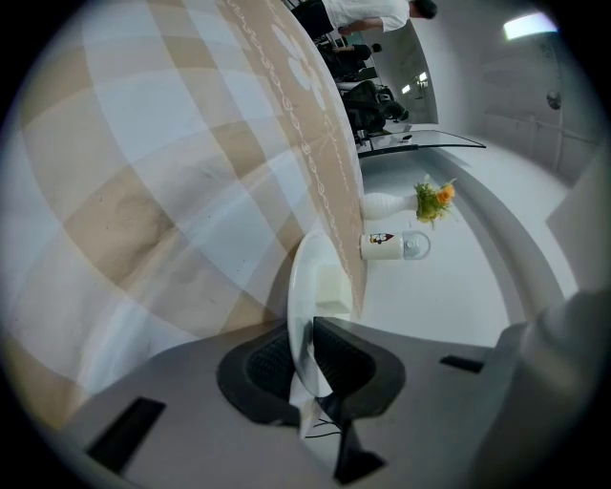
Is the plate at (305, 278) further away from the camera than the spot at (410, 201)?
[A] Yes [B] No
[B] No
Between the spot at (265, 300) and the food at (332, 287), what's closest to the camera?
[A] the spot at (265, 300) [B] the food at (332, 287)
[A] the spot at (265, 300)
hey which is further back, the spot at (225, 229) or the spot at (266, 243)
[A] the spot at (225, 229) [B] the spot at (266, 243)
[B] the spot at (266, 243)
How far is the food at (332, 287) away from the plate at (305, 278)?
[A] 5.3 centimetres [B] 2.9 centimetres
[B] 2.9 centimetres
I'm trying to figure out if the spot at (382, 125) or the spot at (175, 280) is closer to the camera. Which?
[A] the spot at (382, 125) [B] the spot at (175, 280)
[B] the spot at (175, 280)
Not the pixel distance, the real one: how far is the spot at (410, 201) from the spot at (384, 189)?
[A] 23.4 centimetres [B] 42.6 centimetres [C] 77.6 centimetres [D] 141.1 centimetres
[C] 77.6 centimetres
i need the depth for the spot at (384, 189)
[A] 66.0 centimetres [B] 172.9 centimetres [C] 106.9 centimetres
[C] 106.9 centimetres
